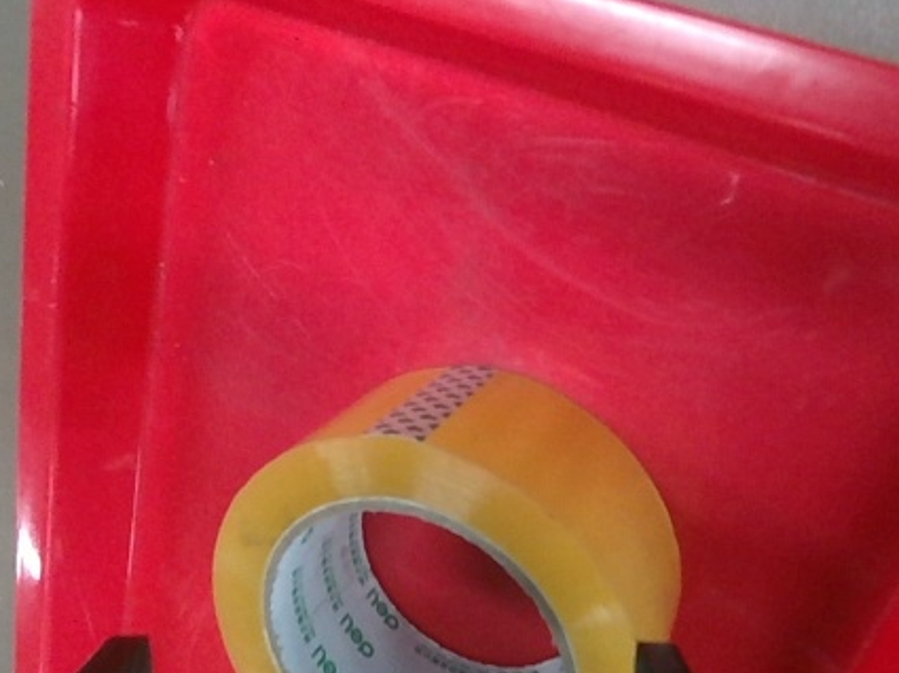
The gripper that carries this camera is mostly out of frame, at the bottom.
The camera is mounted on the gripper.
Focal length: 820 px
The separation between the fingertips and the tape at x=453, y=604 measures 83 millimetres.
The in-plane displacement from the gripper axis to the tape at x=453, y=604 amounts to 11 millimetres to the right and 22 millimetres down.
